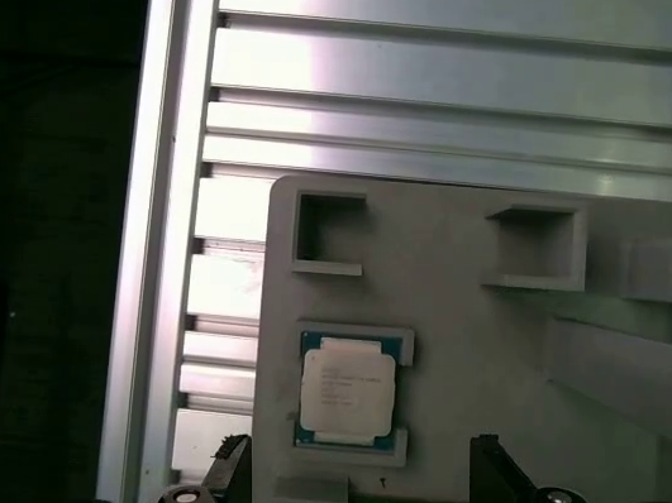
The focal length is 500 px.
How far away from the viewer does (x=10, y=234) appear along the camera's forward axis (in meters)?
1.10

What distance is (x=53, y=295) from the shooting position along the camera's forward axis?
1.09 meters

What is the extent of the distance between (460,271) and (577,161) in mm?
84

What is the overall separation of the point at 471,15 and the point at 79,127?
3.508ft

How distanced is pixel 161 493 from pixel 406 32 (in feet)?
0.88

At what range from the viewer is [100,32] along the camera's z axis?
109.9cm

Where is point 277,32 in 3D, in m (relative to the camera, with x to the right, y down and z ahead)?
(-0.031, -0.116, 0.262)

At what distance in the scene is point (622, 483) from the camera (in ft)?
0.80

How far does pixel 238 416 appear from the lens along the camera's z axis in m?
0.25

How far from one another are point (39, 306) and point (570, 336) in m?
1.16

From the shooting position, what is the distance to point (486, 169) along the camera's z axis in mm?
257

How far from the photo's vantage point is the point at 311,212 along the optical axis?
242 millimetres

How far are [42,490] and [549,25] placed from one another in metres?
1.28

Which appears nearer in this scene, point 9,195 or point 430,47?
point 430,47

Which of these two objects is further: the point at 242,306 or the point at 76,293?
the point at 76,293

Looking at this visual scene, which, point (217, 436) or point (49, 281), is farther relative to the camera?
point (49, 281)

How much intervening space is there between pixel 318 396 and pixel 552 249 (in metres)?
0.13

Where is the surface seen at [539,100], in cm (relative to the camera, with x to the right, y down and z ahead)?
(10.4, -7.8, 25.7)

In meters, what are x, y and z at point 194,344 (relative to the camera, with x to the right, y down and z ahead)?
(-0.073, 0.048, 0.257)

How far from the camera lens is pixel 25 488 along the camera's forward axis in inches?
42.44

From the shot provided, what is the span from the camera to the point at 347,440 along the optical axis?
234 mm
